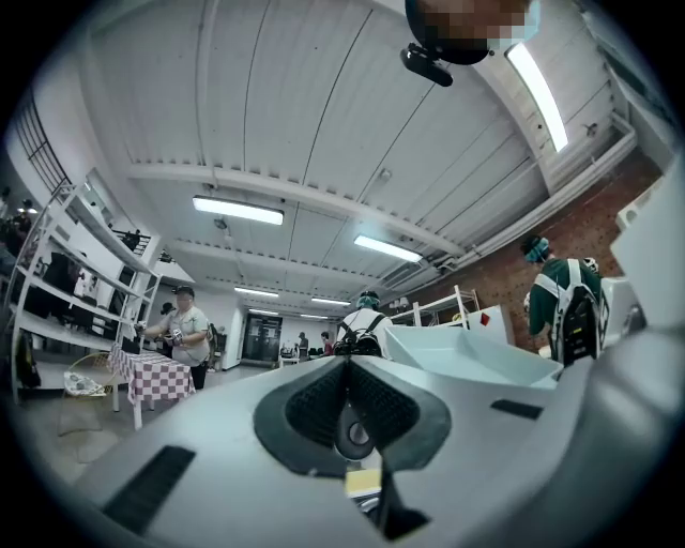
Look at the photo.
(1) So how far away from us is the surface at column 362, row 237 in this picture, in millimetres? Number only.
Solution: 2204
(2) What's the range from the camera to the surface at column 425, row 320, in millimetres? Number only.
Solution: 3627
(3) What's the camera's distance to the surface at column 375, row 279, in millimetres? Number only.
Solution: 4217
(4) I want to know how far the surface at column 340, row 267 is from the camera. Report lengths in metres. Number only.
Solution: 3.772
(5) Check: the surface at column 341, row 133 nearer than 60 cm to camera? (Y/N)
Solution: N
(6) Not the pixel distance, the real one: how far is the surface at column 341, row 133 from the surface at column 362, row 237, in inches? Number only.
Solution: 50.9
